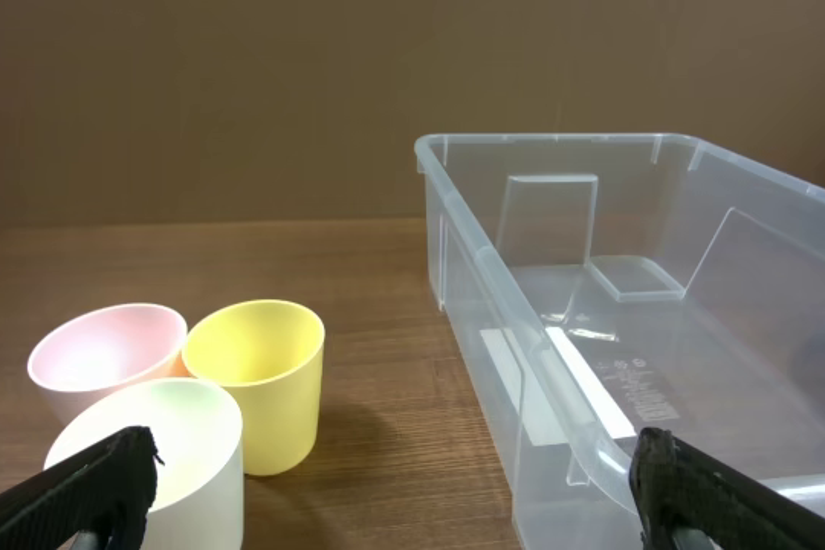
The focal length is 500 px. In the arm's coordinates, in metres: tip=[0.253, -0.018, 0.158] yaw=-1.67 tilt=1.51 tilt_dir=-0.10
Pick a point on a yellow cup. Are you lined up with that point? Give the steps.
Yellow cup: pixel (254, 346)
Where the gripper would land if lowered vertically: below the image
Offset right in the image ~ -0.088 m
Offset up in the image ~ 0.184 m
Image right, in the arm's axes = (cos(yaw), sin(yaw)) = (cos(-1.67), sin(-1.67)) = (-0.099, -0.995)
Image up, in the arm's axes = (-sin(yaw), cos(yaw)) = (0.995, -0.099)
Move = offset right * image right + offset up * image up = -0.088 * (-0.099, -0.995) + 0.184 * (0.995, -0.099) = (0.192, 0.069) m
New position = tip + move = (0.253, -0.018) + (0.192, 0.069) = (0.445, 0.051) m
Distance to move = sqrt(0.192**2 + 0.069**2) = 0.204 m
Lined up (within 0.02 m)? 0.204 >= 0.02, so no
